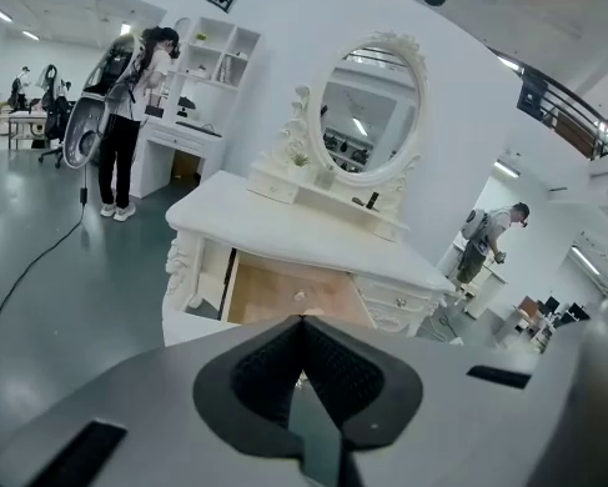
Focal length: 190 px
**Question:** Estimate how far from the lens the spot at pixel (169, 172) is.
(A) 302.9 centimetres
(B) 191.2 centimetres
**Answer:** (B) 191.2 centimetres

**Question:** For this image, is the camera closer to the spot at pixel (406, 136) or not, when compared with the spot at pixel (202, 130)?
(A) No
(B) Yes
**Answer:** (B) Yes

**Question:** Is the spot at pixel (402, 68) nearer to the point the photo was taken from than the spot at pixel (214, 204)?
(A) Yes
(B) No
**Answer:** (B) No

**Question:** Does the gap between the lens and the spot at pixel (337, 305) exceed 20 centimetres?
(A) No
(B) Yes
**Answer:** (B) Yes

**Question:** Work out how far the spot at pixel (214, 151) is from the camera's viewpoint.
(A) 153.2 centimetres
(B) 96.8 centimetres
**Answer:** (A) 153.2 centimetres

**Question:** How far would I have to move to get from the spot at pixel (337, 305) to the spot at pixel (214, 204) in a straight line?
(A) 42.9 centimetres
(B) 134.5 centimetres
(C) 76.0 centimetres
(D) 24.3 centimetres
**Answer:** (A) 42.9 centimetres

